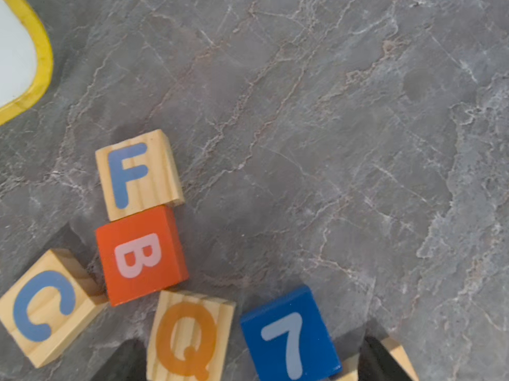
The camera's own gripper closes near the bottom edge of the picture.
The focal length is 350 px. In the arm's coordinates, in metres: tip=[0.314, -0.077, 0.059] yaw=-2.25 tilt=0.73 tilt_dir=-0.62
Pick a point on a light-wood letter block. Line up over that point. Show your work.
Light-wood letter block: pixel (189, 334)
Where the gripper would land: (259, 342)
Gap right in the image ≈ -0.026 m
Gap up in the image ≈ 0.002 m
Image right, in the arm's axes = (cos(yaw), sin(yaw)) = (cos(-2.25), sin(-2.25)) = (-0.628, -0.778)
Image up, in the arm's axes = (-sin(yaw), cos(yaw)) = (0.778, -0.628)
Move = gap right · image right + gap up · image up = -0.026 · (-0.628, -0.778) + 0.002 · (0.778, -0.628) = (0.018, 0.019) m
Target = tip + move = (0.314, -0.077) + (0.018, 0.019) = (0.332, -0.058) m
Length of the move = √(0.018² + 0.019²) = 0.026 m
Already lined up (within 0.02 m)? 0.026 ≥ 0.02, so no
